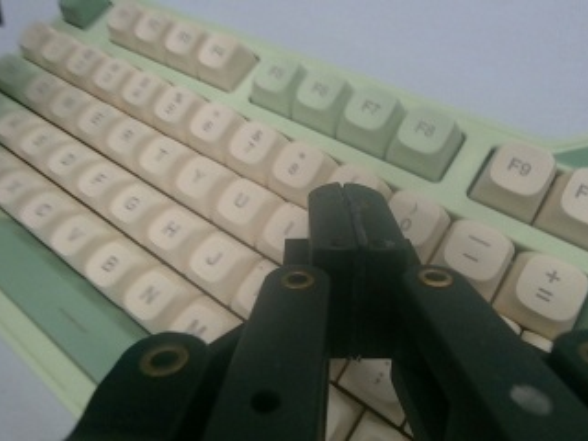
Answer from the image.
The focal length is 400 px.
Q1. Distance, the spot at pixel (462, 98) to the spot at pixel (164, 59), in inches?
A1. About 5.0 inches.

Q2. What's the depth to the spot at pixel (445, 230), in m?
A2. About 0.107 metres.

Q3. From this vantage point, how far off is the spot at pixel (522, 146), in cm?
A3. About 10.6 centimetres.

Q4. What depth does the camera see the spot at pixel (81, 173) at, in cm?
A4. About 14.5 centimetres.

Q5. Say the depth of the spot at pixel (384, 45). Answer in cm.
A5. About 19.4 centimetres.

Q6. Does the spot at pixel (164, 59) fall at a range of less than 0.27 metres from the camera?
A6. Yep.

